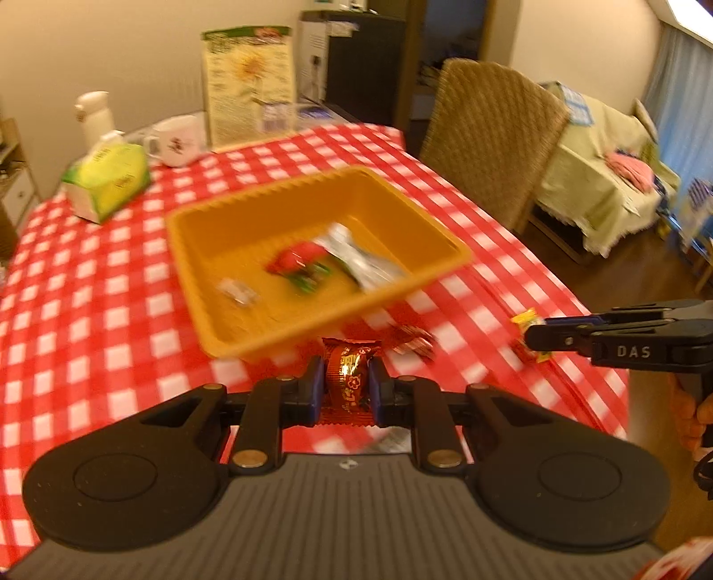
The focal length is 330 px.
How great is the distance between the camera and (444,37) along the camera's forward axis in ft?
9.925

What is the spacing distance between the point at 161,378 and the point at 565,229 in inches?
87.13

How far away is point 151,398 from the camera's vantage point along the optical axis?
255 mm

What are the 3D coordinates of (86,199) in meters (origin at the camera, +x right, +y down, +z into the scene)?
(-0.413, -0.131, 0.393)

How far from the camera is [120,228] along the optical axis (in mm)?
418

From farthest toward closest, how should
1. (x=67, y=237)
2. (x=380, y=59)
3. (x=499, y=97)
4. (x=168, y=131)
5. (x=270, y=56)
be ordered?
(x=380, y=59)
(x=499, y=97)
(x=270, y=56)
(x=168, y=131)
(x=67, y=237)

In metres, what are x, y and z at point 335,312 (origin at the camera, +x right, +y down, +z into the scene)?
(-0.010, 0.023, 0.264)

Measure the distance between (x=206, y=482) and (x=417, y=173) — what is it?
61.5 centimetres

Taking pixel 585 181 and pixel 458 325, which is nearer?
pixel 458 325

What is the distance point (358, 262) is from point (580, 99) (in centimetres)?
228.1

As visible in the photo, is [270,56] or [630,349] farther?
[270,56]

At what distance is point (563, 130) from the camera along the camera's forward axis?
68.7 centimetres

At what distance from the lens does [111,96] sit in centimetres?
86.5

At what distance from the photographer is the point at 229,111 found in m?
0.581

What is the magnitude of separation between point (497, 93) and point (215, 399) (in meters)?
1.014

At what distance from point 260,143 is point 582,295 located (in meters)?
1.766

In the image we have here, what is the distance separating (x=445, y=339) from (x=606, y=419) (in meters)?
0.218

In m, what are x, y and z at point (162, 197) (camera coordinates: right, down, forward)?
(-0.309, -0.142, 0.480)

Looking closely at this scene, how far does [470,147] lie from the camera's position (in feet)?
3.016

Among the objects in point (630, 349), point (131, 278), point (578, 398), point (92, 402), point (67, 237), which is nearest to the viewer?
point (630, 349)

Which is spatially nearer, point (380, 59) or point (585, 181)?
point (380, 59)

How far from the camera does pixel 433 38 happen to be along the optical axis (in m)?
2.971

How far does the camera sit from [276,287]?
0.362m
